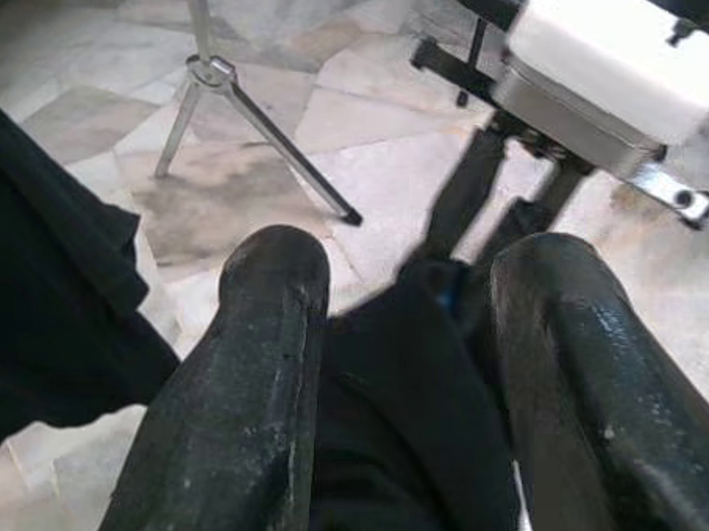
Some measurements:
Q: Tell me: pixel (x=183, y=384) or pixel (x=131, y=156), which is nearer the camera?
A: Pixel (x=183, y=384)
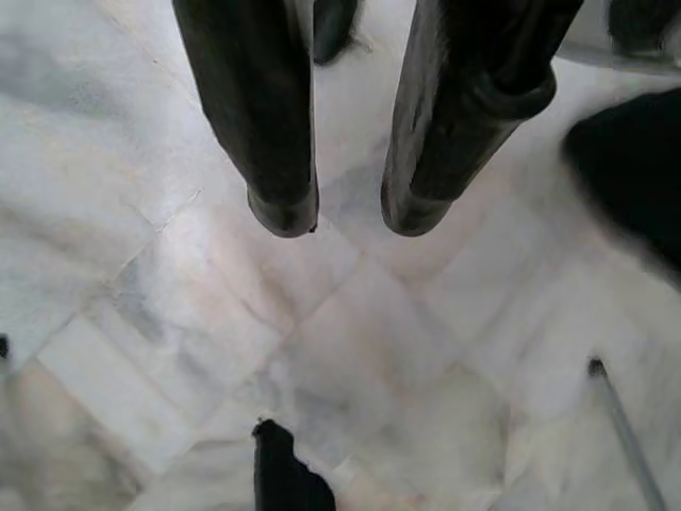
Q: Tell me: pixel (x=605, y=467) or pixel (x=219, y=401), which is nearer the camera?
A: Pixel (x=219, y=401)
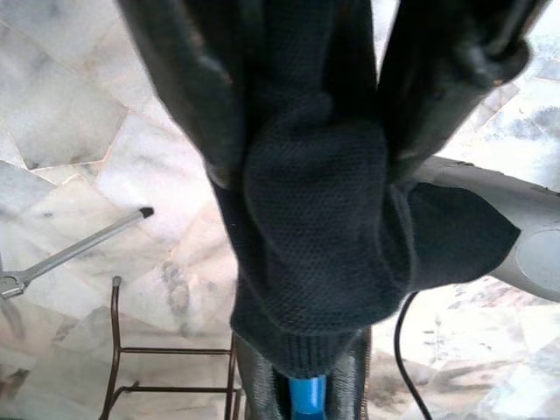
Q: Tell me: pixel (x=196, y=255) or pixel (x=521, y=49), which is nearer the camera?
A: Pixel (x=521, y=49)
